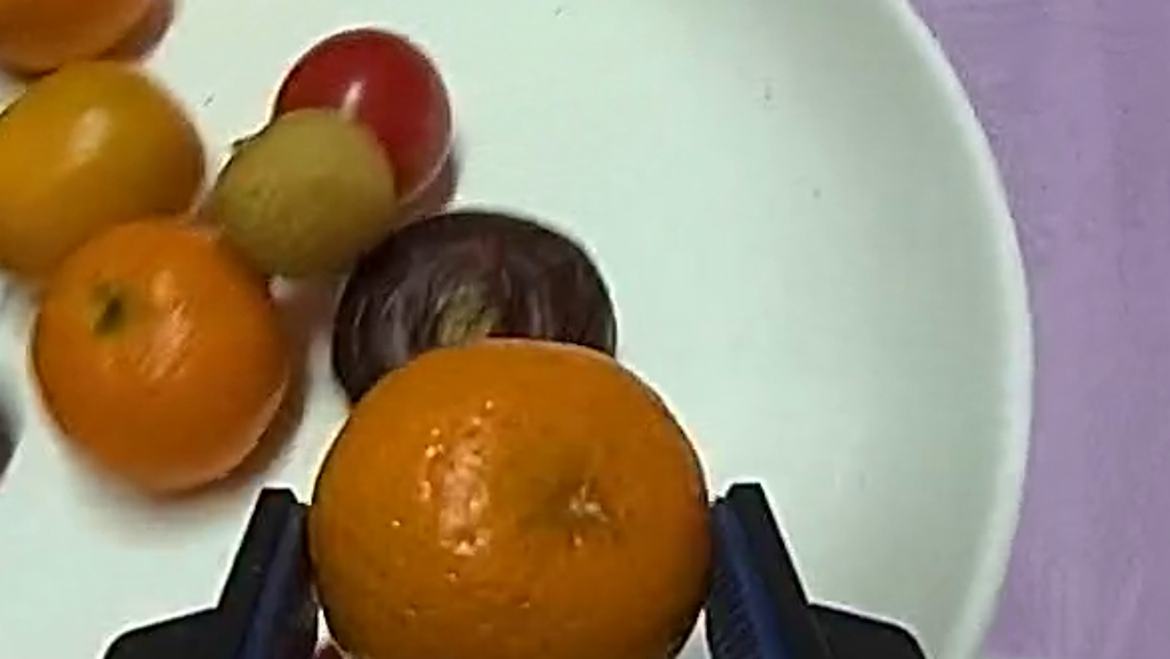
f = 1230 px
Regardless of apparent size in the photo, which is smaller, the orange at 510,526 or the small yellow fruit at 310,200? the small yellow fruit
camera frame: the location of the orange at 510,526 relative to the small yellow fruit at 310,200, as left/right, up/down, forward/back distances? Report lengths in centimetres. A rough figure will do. right by 3 centimetres, down by 3 centimetres and back by 6 centimetres
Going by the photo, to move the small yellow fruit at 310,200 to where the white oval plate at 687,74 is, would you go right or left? right
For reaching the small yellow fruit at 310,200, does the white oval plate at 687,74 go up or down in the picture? down
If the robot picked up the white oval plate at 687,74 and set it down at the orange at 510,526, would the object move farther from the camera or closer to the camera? closer
